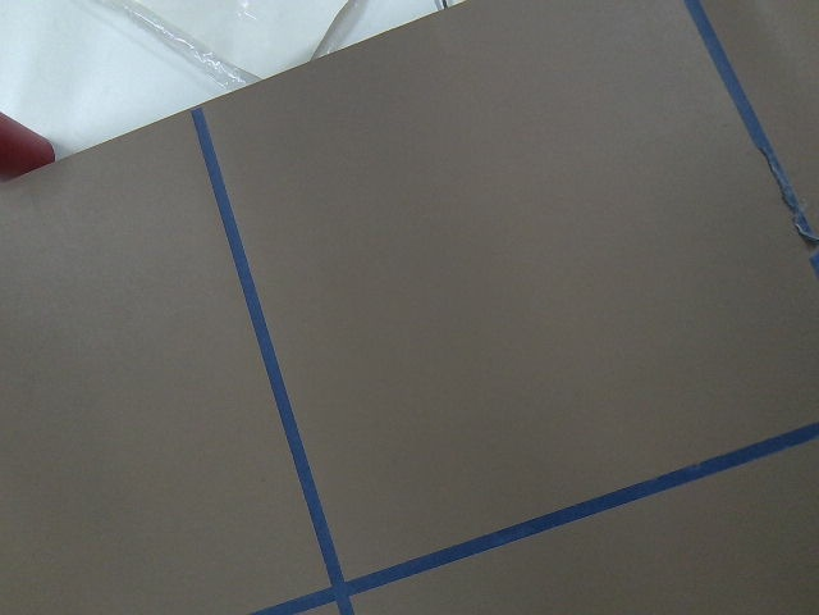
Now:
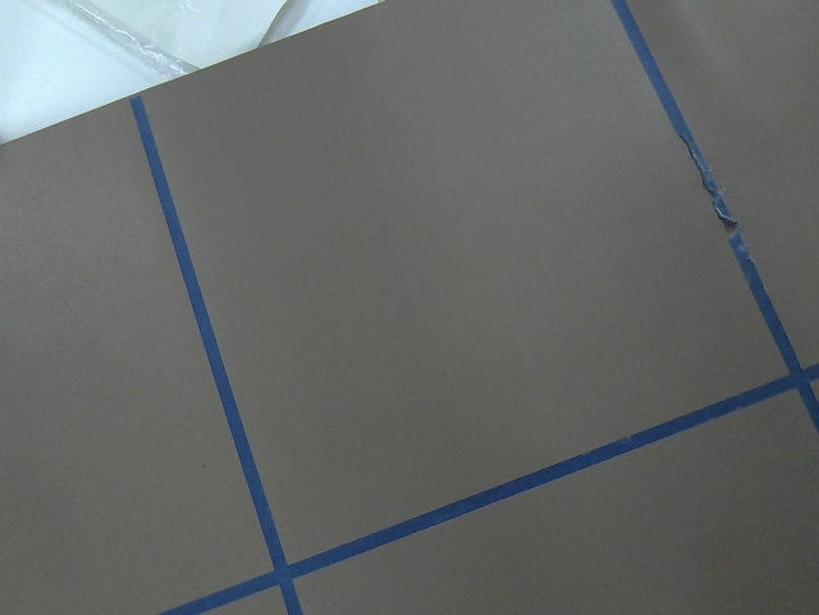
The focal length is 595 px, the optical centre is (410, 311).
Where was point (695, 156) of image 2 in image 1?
[774, 169]
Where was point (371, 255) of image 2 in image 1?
[431, 270]
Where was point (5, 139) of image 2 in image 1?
[69, 151]
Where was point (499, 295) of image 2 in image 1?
[563, 313]
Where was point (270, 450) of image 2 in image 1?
[328, 466]
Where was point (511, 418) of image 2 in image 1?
[574, 440]
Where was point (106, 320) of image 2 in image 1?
[168, 332]
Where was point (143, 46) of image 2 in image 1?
[201, 54]
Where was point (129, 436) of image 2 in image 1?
[190, 447]
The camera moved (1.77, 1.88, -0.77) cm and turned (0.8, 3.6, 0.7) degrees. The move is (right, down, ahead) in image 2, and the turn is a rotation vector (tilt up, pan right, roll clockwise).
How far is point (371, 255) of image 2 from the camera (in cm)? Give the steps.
In image 1: (431, 270)
Lens distortion: small
Corrected for the turn = (431, 270) rotated by (-0.8, -3.6, -0.7) degrees = (393, 278)
Disparity in y = 278 - 255 = 23 px
Pixels from centre = 278 - 311 = -33 px
Depth = (focal length * move down - pixels from centre * move ahead) / disparity = (595 * 1.88 - (-33) * (-0.77)) / 23 = (1118.6 - 25.41) / 23 = 1093.19 / 23 = 47.5 cm
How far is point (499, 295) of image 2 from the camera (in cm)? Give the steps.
In image 1: (563, 313)
Lens distortion: small
Corrected for the turn = (563, 313) rotated by (-0.8, -3.6, -0.7) degrees = (524, 320)
Disparity in x = 524 - 499 = 25 px
Pixels from centre = 524 - 410 = 114 px
Depth = (focal length * move right - pixels from centre * move ahead) / disparity = (595 * 1.77 - 114 * (-0.77)) / 25 = (1053.15 - (-87.78)) / 25 = 1140.93 / 25 = 45.6 cm
